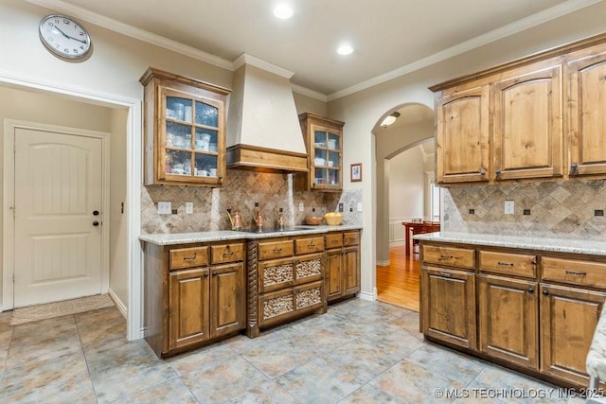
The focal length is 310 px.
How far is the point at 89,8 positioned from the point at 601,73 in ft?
12.8

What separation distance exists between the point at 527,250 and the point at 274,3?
267 centimetres

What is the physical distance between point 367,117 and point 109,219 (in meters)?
3.71

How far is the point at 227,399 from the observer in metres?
1.95

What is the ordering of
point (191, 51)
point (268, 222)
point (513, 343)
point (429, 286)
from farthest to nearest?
point (268, 222)
point (191, 51)
point (429, 286)
point (513, 343)

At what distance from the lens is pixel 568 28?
8.24 ft

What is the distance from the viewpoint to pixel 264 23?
278 cm

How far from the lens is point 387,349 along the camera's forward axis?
2615 millimetres

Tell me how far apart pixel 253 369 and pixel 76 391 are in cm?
115

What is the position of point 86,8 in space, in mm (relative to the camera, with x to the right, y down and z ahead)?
(-1777, -1586, 2551)

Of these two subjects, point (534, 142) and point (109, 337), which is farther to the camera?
point (109, 337)

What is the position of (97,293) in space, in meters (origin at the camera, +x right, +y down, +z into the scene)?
(-2.75, 1.23, 4.14)

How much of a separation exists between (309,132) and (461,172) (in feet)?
6.18

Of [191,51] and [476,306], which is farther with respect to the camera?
[191,51]

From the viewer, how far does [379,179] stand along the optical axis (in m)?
6.33

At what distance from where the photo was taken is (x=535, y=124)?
2.41 metres

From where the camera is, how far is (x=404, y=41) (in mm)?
3076

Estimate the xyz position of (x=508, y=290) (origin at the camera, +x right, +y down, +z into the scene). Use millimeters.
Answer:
(1499, 648, 2262)

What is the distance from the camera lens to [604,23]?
2354mm

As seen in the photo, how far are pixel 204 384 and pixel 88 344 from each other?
52.3 inches

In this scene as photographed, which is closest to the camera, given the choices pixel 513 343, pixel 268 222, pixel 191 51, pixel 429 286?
pixel 513 343

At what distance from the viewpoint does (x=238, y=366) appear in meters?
2.35

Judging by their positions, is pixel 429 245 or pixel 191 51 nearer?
pixel 429 245
